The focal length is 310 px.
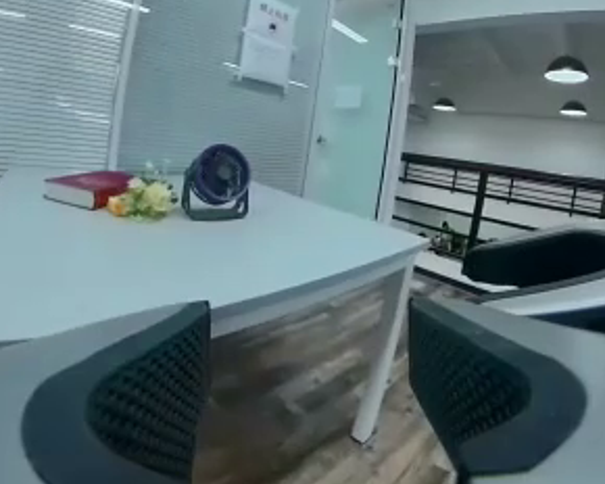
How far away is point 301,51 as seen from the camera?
61.25 inches

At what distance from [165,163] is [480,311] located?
1.425 metres

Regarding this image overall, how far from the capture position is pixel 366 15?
1890 mm

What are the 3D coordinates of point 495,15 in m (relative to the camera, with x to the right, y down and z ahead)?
(1.487, -1.613, 1.739)

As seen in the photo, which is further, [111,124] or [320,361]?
[320,361]

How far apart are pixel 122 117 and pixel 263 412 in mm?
1259

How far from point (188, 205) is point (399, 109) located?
2204 millimetres

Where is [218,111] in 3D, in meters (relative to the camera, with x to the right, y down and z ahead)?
(-0.406, -0.600, 1.373)

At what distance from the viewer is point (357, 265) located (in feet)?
2.128

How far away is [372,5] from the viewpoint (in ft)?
6.225

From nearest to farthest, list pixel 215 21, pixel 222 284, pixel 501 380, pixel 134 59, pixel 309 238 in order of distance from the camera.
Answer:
pixel 501 380
pixel 222 284
pixel 309 238
pixel 134 59
pixel 215 21

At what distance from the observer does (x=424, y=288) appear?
2598 millimetres

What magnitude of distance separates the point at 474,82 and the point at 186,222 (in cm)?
518.2

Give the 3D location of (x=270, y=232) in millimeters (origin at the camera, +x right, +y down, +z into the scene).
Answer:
(-79, -21, 779)

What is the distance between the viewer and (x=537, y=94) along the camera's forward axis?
3872 mm

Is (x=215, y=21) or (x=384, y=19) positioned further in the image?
(x=384, y=19)

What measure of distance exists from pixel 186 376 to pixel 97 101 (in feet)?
4.307

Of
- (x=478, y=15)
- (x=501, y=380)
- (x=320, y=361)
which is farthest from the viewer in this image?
(x=478, y=15)

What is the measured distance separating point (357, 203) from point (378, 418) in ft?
5.207

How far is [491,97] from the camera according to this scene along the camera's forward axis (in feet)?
13.525

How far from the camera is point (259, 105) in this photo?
1511 millimetres

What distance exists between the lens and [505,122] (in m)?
4.474

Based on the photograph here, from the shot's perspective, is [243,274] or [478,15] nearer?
[243,274]
